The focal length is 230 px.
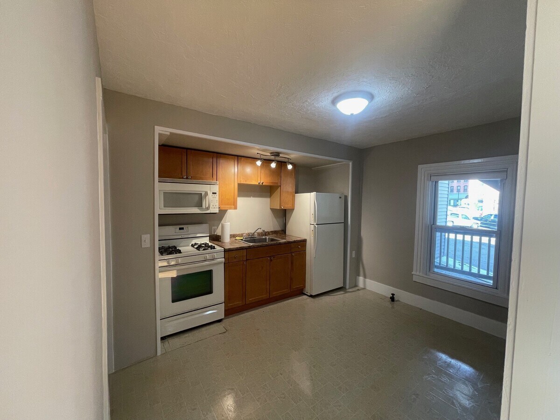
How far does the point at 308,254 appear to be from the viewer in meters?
3.65

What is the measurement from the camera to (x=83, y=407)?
2.22 ft

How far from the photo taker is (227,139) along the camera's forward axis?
255cm

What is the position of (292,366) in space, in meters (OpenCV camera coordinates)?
(0.12, 1.46, 2.12)

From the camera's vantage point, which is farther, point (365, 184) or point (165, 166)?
point (365, 184)

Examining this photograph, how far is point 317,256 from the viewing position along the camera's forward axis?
3.58 m

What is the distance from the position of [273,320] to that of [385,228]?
227cm

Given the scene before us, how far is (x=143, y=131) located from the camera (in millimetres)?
2107

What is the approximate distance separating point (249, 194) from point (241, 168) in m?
0.65

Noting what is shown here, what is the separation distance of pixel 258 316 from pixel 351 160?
9.30ft

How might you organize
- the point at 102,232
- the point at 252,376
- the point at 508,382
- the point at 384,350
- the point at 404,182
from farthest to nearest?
the point at 404,182, the point at 384,350, the point at 252,376, the point at 102,232, the point at 508,382

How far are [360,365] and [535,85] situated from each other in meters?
2.39

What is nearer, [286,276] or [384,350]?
[384,350]

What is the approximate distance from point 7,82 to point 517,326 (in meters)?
1.02

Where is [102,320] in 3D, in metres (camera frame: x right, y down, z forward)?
(-1.09, 0.68, 1.40)

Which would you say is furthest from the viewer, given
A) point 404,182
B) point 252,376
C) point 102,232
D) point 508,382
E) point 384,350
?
point 404,182

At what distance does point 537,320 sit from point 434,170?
3.13 metres

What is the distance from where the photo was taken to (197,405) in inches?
67.6

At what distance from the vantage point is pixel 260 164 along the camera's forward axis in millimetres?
3369

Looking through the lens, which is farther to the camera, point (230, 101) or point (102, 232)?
point (230, 101)

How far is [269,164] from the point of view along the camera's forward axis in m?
3.57

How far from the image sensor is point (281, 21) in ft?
3.97

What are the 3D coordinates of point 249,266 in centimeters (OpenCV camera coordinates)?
(-41, 77, 312)
